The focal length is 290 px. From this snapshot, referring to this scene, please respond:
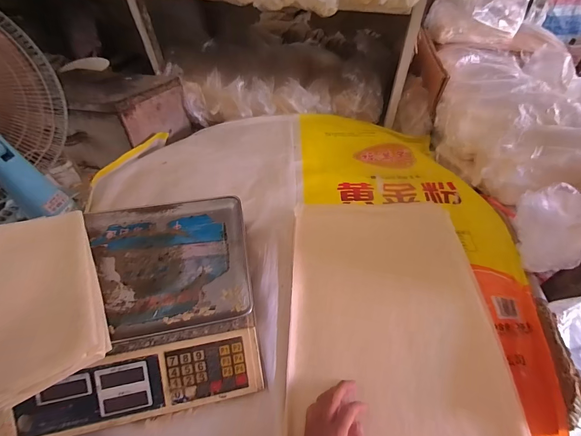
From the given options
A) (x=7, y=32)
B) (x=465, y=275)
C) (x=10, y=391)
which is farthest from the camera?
(x=7, y=32)

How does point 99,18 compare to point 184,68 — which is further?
point 99,18

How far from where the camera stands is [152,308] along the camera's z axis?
1.387ft

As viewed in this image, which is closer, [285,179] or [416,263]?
[416,263]

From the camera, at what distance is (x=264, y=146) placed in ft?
2.570

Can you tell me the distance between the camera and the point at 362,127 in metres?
0.842

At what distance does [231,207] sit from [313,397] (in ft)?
1.087

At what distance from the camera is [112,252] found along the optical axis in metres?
0.482

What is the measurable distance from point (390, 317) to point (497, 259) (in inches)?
10.03

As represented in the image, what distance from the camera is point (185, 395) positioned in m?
0.414

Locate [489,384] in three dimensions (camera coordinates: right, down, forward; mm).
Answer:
(295, 246, 414)

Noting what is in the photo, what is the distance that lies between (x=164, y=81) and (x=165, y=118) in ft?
0.330

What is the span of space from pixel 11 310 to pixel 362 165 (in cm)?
68.7

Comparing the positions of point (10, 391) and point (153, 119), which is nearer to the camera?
point (10, 391)

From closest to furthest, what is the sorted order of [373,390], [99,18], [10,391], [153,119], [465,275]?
1. [10,391]
2. [373,390]
3. [465,275]
4. [153,119]
5. [99,18]

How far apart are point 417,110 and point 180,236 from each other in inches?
29.08

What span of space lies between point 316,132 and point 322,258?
396mm

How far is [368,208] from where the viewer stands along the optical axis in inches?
25.02

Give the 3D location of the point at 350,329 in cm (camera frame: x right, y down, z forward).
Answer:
(10.1, 18.4, 47.7)

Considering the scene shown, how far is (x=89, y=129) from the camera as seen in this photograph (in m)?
0.805

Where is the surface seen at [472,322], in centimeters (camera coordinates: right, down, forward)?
(29.9, 17.1, 46.1)

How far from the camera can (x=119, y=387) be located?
1.338ft

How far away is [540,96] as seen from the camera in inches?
26.09
